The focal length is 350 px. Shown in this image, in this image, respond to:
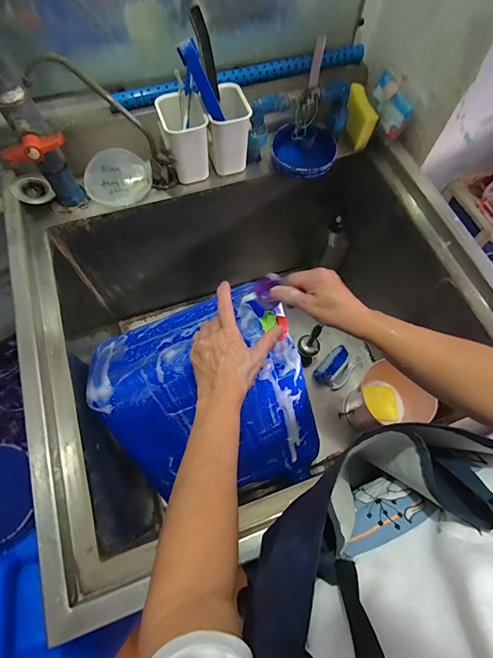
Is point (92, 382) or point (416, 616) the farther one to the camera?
point (92, 382)

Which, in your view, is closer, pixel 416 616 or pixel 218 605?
pixel 416 616

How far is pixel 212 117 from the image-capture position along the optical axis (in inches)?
21.83

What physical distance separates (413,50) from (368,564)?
29.85 inches

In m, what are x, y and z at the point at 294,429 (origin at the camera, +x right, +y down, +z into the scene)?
(0.086, 0.179, 0.623)

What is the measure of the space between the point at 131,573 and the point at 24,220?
0.56 meters

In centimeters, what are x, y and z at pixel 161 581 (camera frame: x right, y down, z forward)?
(-6.9, 20.4, 28.2)

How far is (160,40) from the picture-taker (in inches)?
23.71

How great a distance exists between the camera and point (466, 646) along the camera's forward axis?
0.15 metres

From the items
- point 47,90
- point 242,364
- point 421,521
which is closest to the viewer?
point 421,521

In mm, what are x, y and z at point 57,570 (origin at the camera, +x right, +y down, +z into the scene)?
(-206, 263, 379)

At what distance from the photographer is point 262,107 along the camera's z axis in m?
0.57

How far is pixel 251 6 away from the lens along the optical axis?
57.1 centimetres

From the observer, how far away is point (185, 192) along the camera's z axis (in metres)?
0.64

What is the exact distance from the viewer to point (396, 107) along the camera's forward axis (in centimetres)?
64.0

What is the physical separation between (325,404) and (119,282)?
1.919ft

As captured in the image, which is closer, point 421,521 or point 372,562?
point 372,562

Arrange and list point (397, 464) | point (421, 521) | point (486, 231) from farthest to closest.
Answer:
point (486, 231) > point (397, 464) > point (421, 521)

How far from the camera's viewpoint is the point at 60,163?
56.2 centimetres

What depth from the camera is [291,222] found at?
2.990 feet

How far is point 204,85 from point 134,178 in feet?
0.68

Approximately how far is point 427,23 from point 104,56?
52.5cm

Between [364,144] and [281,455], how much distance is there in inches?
24.36
